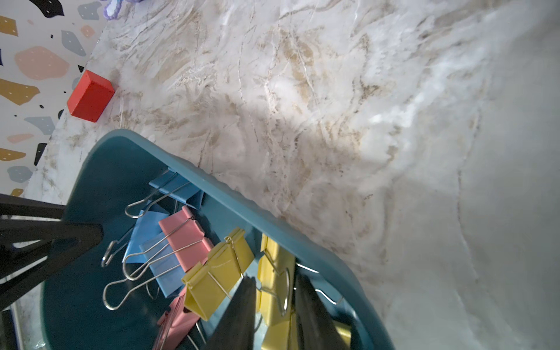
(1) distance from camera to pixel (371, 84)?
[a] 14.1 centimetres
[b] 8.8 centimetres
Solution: [a]
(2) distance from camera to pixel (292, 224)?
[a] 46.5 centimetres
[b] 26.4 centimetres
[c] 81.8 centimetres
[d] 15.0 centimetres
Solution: [d]
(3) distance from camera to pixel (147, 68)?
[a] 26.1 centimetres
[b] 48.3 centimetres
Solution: [a]
